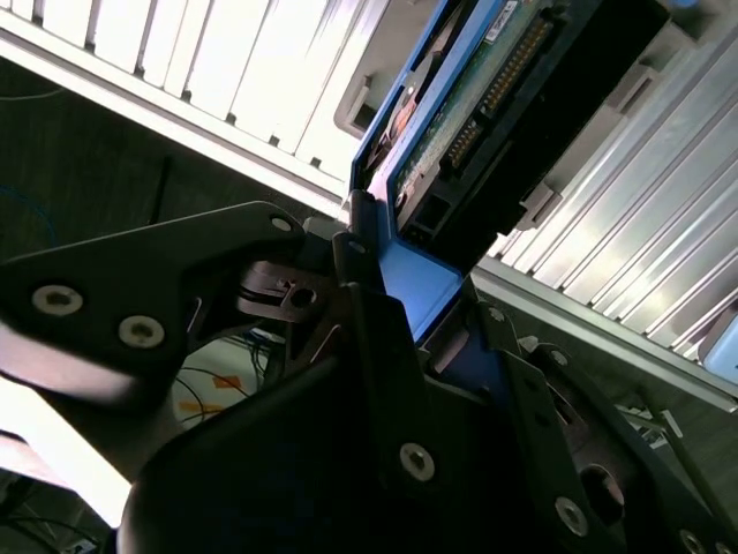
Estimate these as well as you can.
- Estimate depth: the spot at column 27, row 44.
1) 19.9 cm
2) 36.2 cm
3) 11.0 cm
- 2
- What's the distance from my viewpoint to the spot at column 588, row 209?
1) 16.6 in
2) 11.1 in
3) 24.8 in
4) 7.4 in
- 1
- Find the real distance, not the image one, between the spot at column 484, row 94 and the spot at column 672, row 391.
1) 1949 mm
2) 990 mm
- 1
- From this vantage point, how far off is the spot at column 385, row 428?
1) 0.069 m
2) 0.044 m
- 1
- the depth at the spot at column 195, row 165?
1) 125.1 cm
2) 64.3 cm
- 1
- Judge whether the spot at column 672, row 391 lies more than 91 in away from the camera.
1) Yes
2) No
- 2
